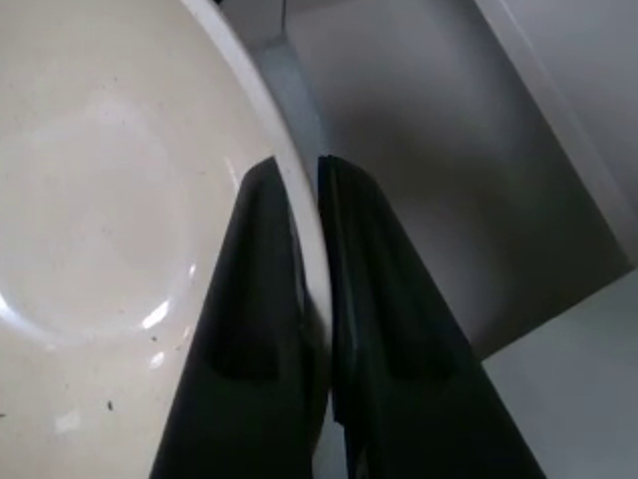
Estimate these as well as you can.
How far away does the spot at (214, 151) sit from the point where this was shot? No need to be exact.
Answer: The camera is 14 cm from the spot at (214, 151).
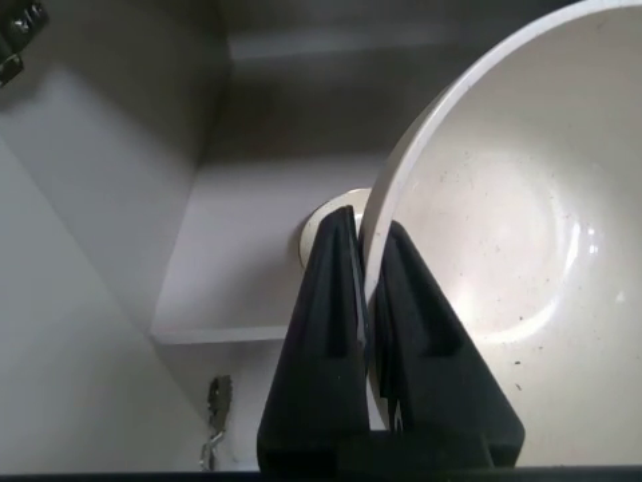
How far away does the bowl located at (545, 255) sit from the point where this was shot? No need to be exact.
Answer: The camera is 17 cm from the bowl located at (545, 255).
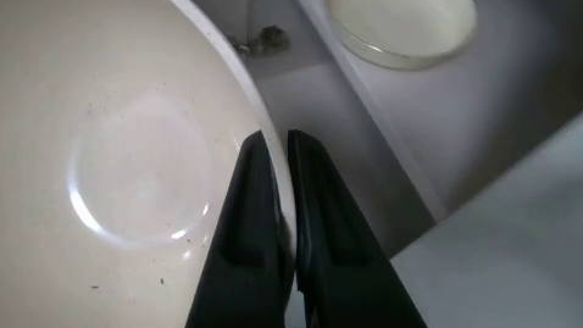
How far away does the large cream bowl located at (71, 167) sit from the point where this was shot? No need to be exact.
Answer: The camera is 16 cm from the large cream bowl located at (71, 167).
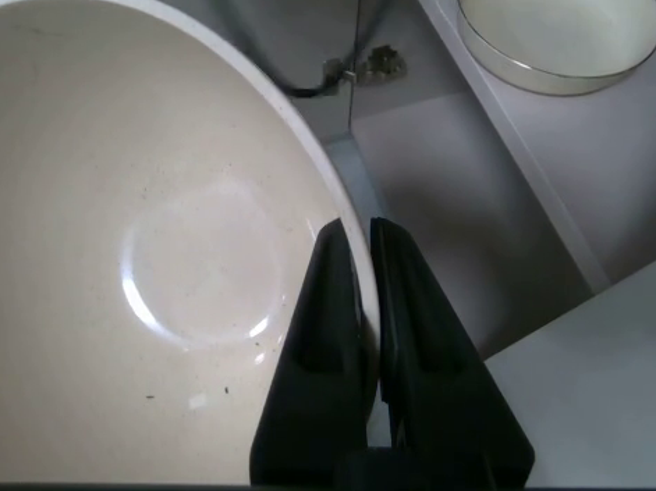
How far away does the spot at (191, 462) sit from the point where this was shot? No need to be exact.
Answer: The camera is 15 cm from the spot at (191, 462).
